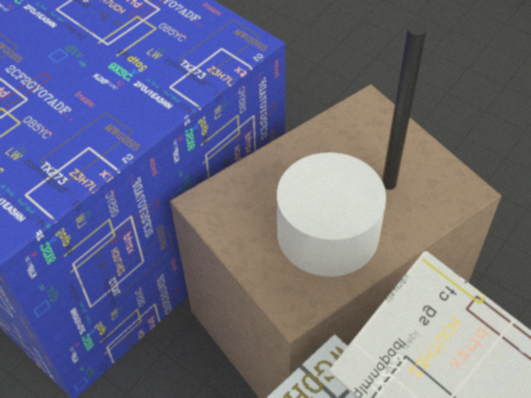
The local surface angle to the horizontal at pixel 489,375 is 30°.
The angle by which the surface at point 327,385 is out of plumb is 90°.
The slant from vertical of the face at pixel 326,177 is 90°.
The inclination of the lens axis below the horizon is 54°.
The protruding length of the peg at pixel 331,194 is 2.1 cm.
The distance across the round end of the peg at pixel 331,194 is 3.3 cm.
